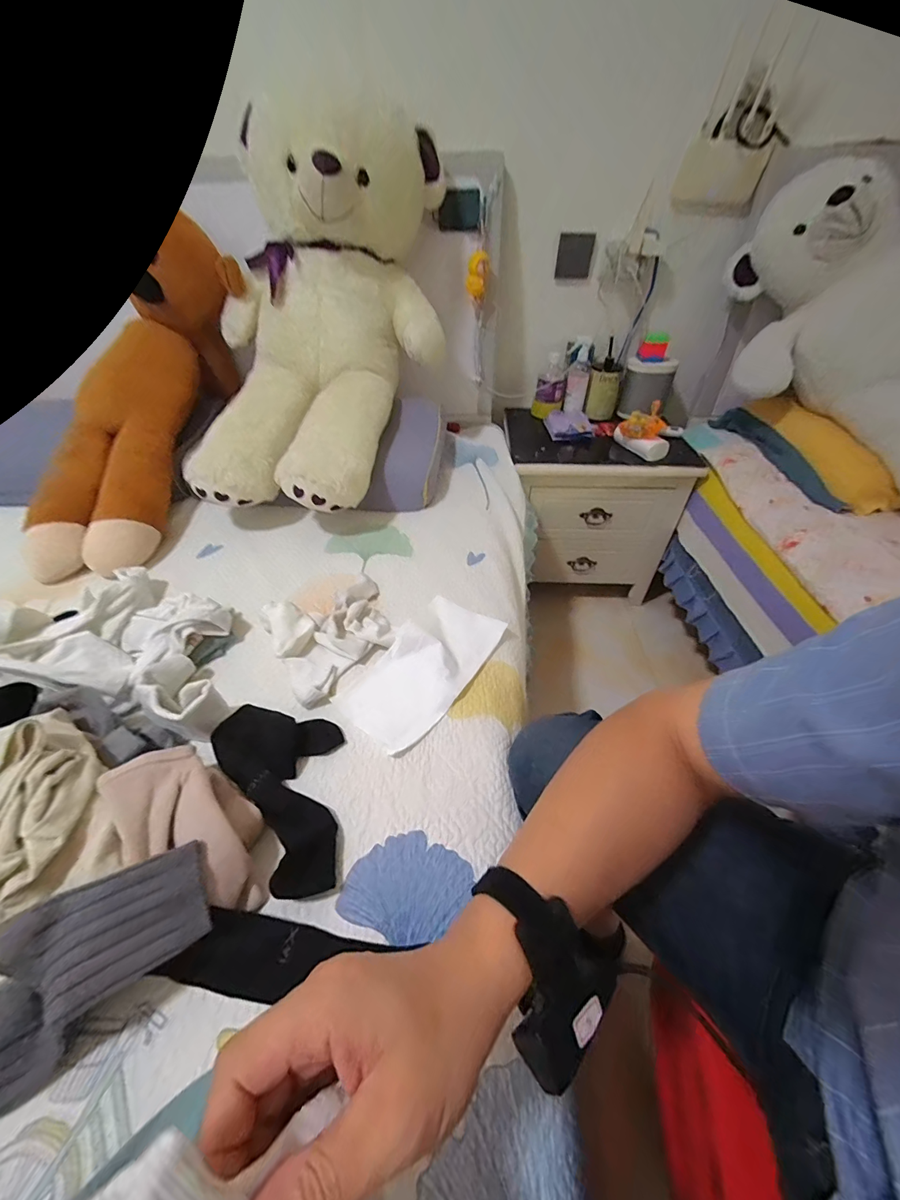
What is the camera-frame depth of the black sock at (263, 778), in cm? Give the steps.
Opposite edges: (274, 710), (276, 899)
True span across the line of sight ≈ 21.3 cm
Span in the image = √((276 − 274)² + (899 − 710)²) = 189 px
Focal length ≈ 410 px
Depth = focal length × true span / span in the image = 410 × 21.3 / 189 = 46.2 cm
